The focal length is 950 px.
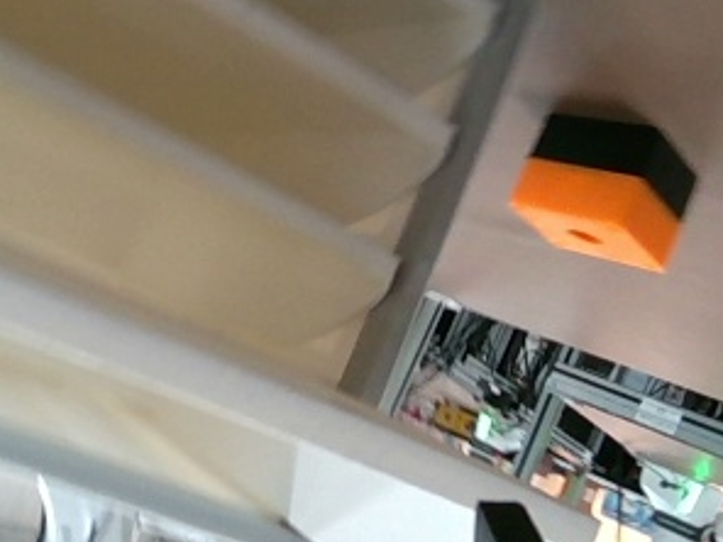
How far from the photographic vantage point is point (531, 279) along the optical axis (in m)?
1.11

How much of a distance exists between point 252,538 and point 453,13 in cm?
26.1

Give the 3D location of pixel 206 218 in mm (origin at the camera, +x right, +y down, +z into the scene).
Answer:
(-66, -22, 398)

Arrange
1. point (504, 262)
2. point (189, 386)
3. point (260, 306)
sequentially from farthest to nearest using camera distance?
point (504, 262) → point (260, 306) → point (189, 386)

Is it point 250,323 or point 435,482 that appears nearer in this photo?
point 435,482

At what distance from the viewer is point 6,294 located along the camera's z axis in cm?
27.5

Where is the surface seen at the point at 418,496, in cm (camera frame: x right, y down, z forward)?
(2.0, 8.3, 36.5)

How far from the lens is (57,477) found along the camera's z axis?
0.36 m

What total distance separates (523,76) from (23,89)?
1.043ft

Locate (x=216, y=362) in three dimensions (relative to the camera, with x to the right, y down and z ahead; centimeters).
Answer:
(-4.8, 3.0, 30.9)

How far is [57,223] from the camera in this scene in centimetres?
37.4

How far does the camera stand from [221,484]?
42.6 centimetres

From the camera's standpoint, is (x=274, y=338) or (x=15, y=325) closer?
(x=15, y=325)

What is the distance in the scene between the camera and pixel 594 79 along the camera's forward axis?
0.53m

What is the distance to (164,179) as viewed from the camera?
0.38m

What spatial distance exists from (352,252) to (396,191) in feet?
0.14

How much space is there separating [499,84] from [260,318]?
15.8cm

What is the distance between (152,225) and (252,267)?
5.1 cm

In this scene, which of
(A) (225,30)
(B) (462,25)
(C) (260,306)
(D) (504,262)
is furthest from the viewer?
(D) (504,262)

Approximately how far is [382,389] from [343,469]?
5.7 cm

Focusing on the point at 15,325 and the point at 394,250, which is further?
the point at 394,250

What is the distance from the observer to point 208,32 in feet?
1.30

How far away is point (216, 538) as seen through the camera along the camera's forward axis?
0.43 m
